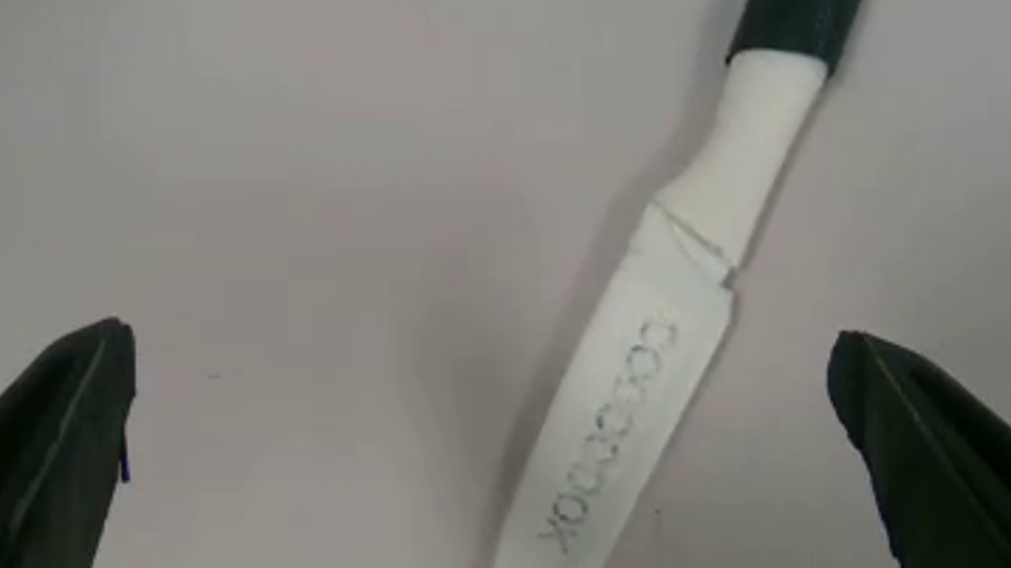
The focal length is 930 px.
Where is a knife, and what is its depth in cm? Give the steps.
Pixel: (650, 394)
Opposite edges: (625, 254), (732, 304)
Apparent size = √((732 - 625)² + (304 - 254)²) = 118 px
Physical size ≈ 2.9 cm
Depth = focal length · physical size / apparent size = 930 · 2.9 / 118 = 22.9 cm
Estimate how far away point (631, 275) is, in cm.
22.7
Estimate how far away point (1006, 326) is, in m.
0.222
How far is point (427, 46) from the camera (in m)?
0.246
